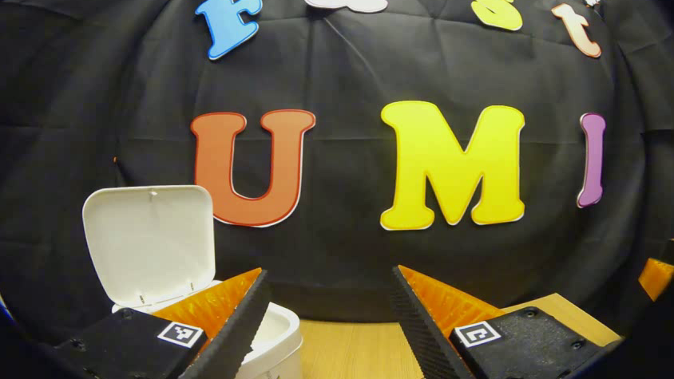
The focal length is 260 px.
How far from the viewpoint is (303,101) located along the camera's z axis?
52.8 cm

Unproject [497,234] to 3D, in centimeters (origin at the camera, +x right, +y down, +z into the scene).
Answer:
(35.4, 12.1, 48.2)

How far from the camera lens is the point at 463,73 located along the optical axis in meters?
0.481

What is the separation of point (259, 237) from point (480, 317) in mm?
519

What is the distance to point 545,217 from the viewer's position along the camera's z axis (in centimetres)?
46.2

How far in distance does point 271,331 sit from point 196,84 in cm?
66.0

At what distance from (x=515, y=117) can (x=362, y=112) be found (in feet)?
1.189

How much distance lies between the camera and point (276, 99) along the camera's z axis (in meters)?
0.535

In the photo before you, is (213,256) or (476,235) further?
(476,235)

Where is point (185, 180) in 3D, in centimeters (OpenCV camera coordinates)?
(-37.0, -1.7, 54.7)

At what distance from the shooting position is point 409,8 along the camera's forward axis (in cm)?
49.3

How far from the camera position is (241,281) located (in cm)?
12.8

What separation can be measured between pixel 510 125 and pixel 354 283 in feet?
1.760

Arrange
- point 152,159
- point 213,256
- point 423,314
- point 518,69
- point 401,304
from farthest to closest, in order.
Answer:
1. point 152,159
2. point 518,69
3. point 213,256
4. point 401,304
5. point 423,314

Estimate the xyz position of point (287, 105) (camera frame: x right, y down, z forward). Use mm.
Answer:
(-112, -211, 532)

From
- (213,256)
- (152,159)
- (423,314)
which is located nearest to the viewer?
(423,314)

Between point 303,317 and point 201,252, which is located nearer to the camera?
point 201,252

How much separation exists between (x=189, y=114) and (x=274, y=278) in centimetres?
50.6

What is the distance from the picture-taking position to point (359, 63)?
0.510 metres

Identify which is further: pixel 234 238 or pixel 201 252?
pixel 234 238

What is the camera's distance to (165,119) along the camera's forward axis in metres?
0.540

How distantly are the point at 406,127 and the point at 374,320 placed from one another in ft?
1.759

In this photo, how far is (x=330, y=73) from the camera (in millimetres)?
520
